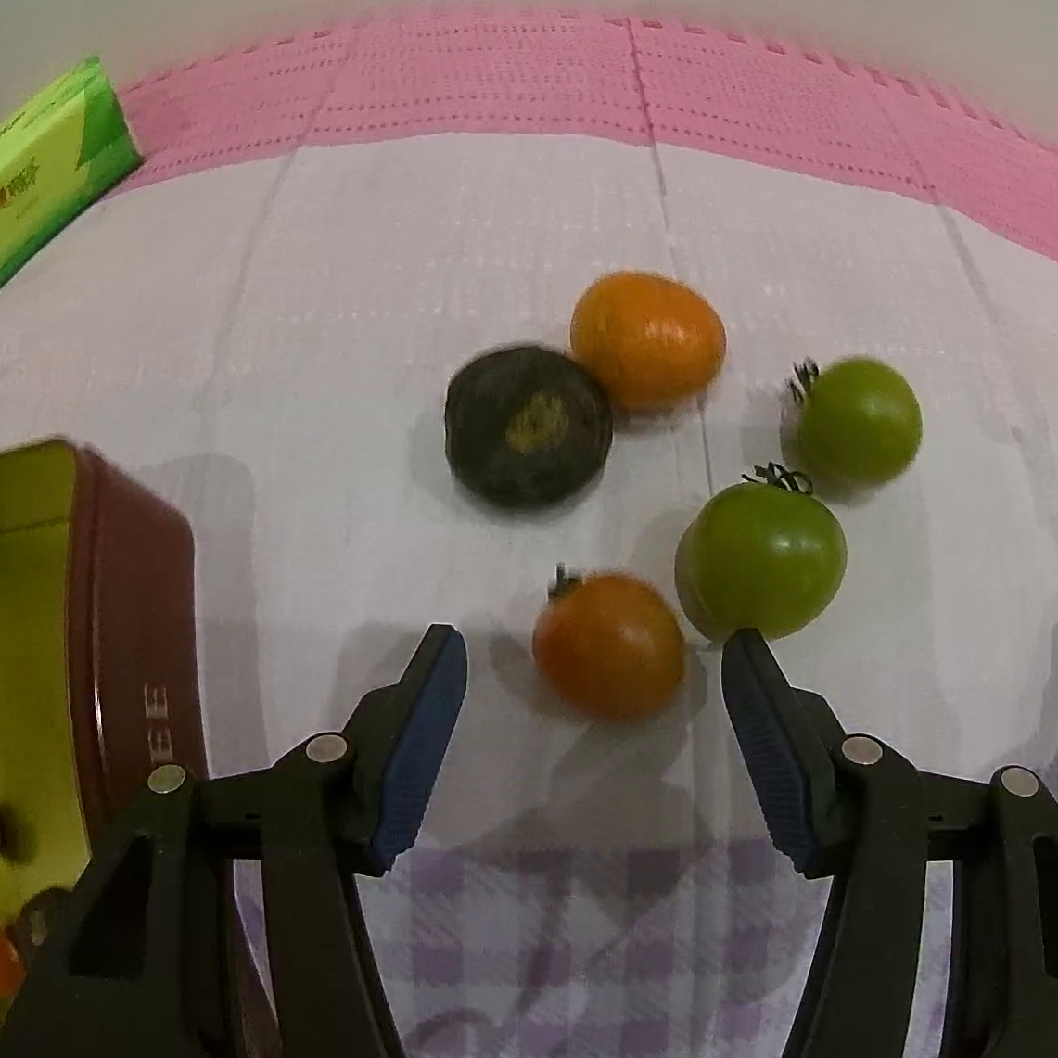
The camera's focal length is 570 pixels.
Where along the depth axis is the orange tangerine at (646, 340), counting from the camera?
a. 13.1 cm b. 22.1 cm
a

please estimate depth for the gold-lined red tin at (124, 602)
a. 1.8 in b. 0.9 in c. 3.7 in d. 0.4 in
c

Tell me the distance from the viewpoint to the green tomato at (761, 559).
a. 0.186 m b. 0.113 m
b

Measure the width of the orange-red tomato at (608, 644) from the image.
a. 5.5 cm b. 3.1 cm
b

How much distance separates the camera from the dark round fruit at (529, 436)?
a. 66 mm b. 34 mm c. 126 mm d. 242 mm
c

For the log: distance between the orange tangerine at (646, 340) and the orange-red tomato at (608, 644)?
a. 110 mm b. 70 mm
b

